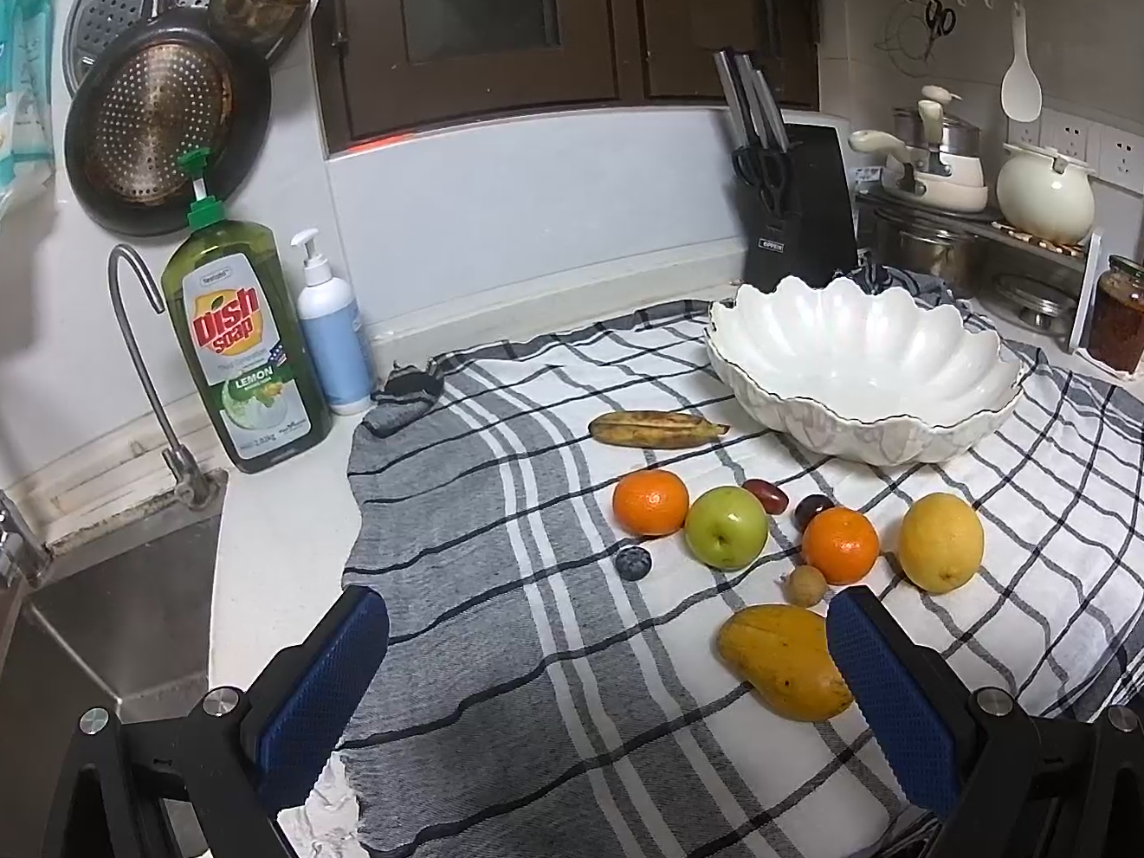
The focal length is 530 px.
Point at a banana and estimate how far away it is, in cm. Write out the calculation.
Location: (624, 429)
Edge pixels: (589, 430), (728, 430)
Size in pixels = 728 - 589 = 139 px
Actual size ≈ 10.7 cm
Depth = focal length · actual size / size in pixels = 530 · 10.7 / 139 = 40.8 cm
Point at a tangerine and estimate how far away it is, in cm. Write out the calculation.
Location: (649, 499)
Edge pixels: (651, 469), (651, 536)
Size in pixels = 536 - 469 = 67 px
Actual size ≈ 4.1 cm
Depth = focal length · actual size / size in pixels = 530 · 4.1 / 67 = 32.4 cm
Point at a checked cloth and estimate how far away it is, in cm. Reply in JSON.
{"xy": [572, 789], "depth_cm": 19.9}
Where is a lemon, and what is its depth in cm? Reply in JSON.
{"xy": [942, 531], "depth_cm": 24.9}
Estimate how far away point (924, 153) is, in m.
0.585
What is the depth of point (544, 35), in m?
0.514
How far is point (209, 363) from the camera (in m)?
0.356
